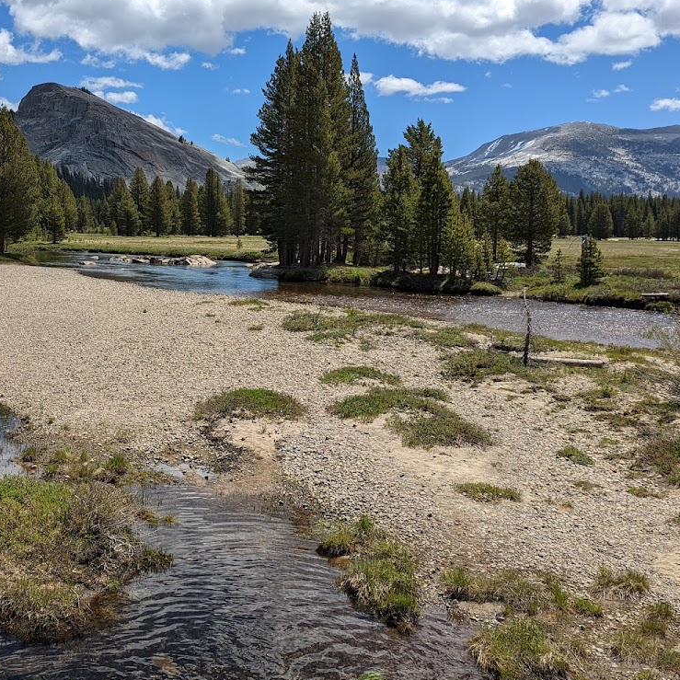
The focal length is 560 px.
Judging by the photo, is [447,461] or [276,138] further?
[276,138]

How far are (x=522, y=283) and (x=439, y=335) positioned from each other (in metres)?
32.1

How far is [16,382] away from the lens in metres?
21.2

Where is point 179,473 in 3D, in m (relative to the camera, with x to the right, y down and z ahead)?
(-4.28, 3.56, 14.83)

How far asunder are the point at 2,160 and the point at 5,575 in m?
75.4

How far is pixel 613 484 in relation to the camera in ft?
48.3

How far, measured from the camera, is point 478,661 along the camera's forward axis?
870cm

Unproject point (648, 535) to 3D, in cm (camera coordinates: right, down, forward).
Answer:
(658, 418, 1233)

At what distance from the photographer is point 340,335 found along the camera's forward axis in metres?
31.6

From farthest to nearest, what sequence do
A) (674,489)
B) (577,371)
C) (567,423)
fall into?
1. (577,371)
2. (567,423)
3. (674,489)

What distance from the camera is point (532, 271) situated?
70202 mm

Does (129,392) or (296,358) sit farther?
(296,358)

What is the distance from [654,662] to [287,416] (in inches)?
487

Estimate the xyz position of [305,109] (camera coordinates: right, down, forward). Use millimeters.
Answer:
(-3799, -25028, 59671)

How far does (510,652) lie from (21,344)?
2600 centimetres

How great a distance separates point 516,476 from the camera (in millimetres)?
15110

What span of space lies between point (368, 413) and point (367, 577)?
357 inches

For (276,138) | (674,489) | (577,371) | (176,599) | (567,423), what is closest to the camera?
(176,599)

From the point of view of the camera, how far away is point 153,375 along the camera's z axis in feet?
74.5

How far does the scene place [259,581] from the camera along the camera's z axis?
10.5m

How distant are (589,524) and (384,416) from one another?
7.79 metres

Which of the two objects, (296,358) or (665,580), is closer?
(665,580)

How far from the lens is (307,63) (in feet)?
198
